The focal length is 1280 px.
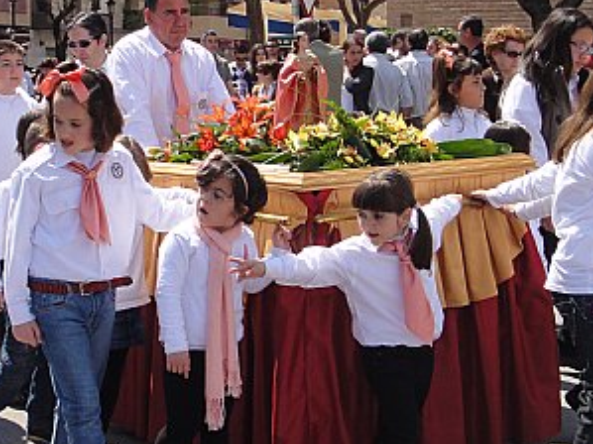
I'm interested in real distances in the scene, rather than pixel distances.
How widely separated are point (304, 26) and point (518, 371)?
637 cm

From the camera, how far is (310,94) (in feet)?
20.7

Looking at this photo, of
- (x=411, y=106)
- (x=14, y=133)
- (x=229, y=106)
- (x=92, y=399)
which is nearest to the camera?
(x=92, y=399)

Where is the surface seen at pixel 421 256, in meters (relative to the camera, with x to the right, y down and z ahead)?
(0.49, 0.14, 5.12)

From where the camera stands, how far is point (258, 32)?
28034mm

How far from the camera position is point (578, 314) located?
5.04m

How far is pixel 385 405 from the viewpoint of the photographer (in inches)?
206

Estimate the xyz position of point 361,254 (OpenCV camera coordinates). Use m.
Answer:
(0.26, 0.13, 5.17)

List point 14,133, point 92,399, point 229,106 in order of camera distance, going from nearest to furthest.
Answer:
point 92,399, point 229,106, point 14,133

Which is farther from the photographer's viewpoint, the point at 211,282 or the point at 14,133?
the point at 14,133

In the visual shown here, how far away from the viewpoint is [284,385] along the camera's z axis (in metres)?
5.34

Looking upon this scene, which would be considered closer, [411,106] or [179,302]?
[179,302]

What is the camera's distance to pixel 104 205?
16.3 feet

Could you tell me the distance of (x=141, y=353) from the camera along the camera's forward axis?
20.3ft

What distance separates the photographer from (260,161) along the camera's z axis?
18.8ft

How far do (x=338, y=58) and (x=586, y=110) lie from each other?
7.76m

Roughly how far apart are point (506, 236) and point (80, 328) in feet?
7.11

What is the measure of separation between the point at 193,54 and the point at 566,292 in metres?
3.07

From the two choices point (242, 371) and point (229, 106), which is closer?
point (242, 371)

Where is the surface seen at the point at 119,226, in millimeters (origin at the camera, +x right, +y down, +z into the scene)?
(-707, 20, 5080)

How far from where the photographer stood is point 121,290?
5.41 m

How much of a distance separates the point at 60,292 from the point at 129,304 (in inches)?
21.6

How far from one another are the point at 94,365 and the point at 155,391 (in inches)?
37.5
